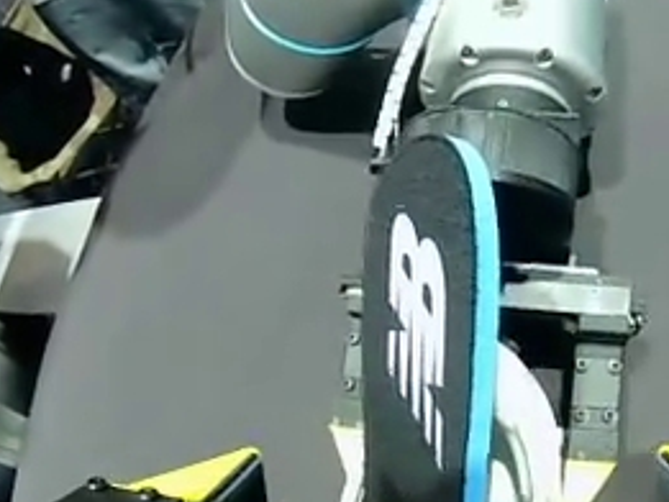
Prompt: Find the depth of the spot at (247,152).
Response: 42.8 centimeters

Prompt: Find the depth of the spot at (111,11).
Response: 123.5 centimeters

Prompt: Find the depth of the spot at (495,8).
Response: 22.9 centimeters

Prompt: Find the depth of the spot at (562,254).
Response: 20.3 centimeters

Prompt: Find the depth of the spot at (16,188).
Response: 141.8 centimeters

Prompt: Find the depth of the spot at (175,375).
Response: 34.1 centimeters

Prompt: Say the depth of the spot at (616,493).
Response: 21.0 centimeters

Prompt: So how far is the spot at (495,8) from the spot at (16,188)?
Response: 157.7 centimeters

